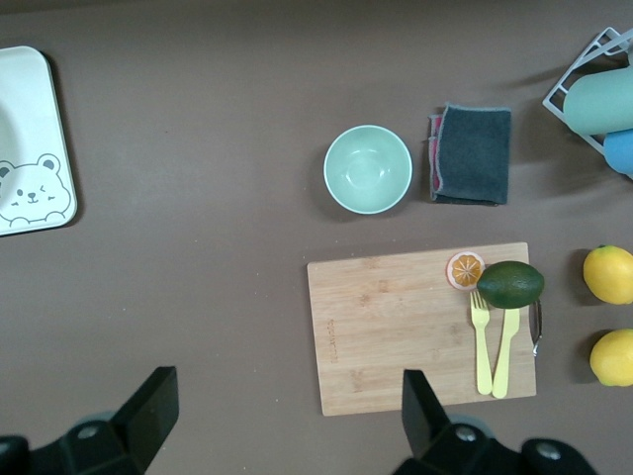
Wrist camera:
**Question:** Distance of the cutting board at pixel (390, 314) from the lens?
A. 39.0 cm B. 57.2 cm
**Answer:** B. 57.2 cm

**Question:** Distance of the green bowl at pixel (368, 168) from the lens?
A. 36.7 cm B. 24.1 cm C. 55.9 cm
**Answer:** C. 55.9 cm

**Question:** what's the side-to-side gap from the fingers to the cutting board at pixel (390, 314)
A. 12.1 cm to the left B. 12.1 cm to the right
**Answer:** B. 12.1 cm to the right

**Question:** Aligning with the green bowl at pixel (368, 168). Lateral correction? Vertical correction?
A. 8.7 cm to the right, then 11.6 cm down B. 8.7 cm to the left, then 11.6 cm down C. 8.7 cm to the left, then 11.6 cm up D. 8.7 cm to the right, then 11.6 cm up
**Answer:** D. 8.7 cm to the right, then 11.6 cm up

